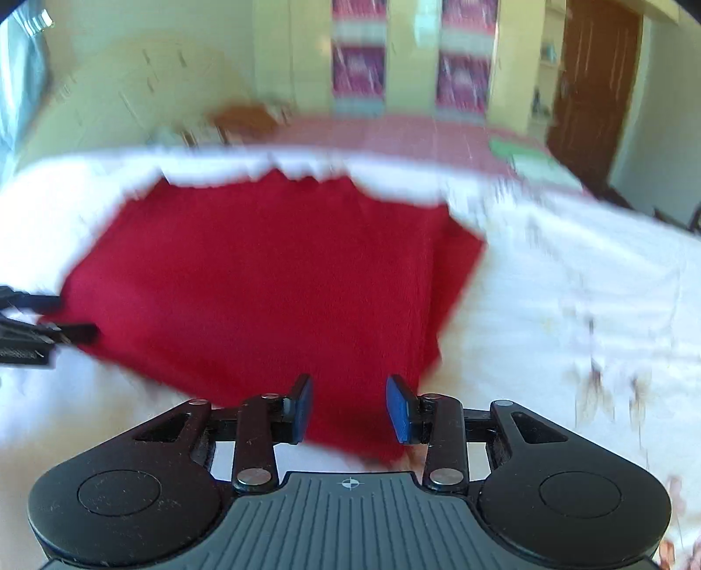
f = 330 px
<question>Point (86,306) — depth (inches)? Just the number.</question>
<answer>8.4</answer>
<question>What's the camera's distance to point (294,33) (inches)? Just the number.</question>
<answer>67.1</answer>
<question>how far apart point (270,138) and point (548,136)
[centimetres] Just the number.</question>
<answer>239.4</answer>
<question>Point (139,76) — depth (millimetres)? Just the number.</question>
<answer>952</answer>
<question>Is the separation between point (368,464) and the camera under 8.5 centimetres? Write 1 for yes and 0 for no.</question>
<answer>0</answer>
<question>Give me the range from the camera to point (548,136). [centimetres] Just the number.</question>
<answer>222.4</answer>
